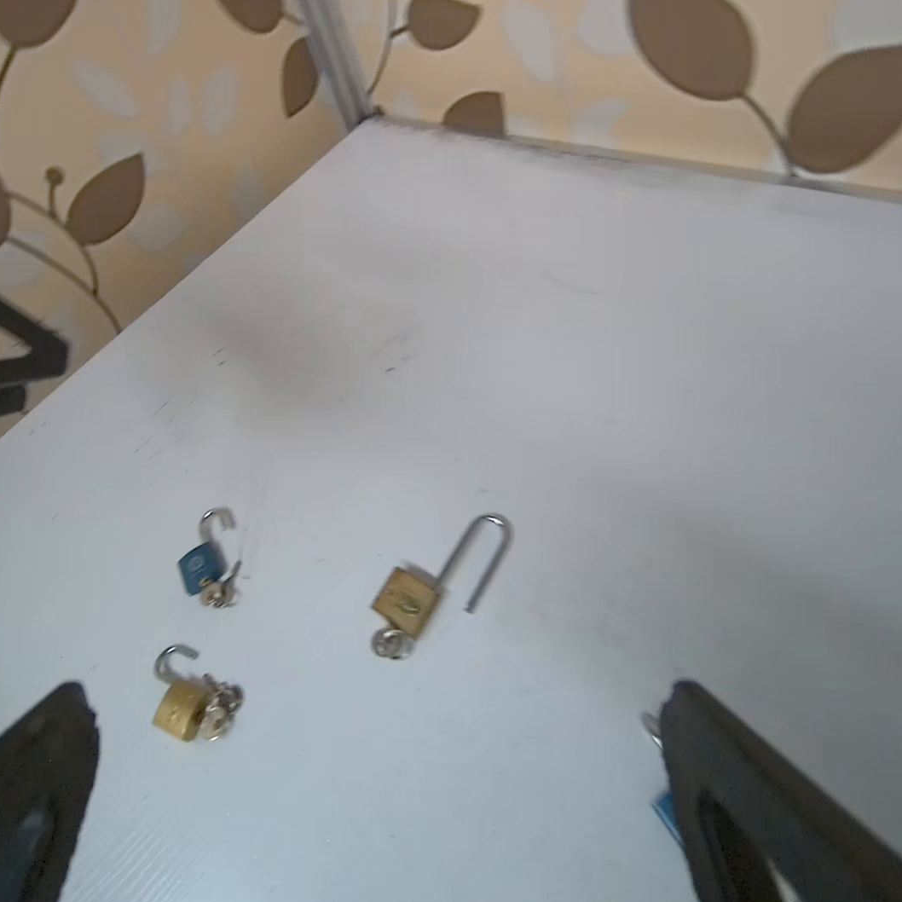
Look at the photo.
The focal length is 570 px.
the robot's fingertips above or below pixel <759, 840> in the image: above
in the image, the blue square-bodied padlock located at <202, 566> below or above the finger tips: above
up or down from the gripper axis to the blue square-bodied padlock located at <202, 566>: down
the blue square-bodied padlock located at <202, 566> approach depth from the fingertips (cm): 22.8
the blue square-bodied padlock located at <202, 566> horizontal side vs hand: left
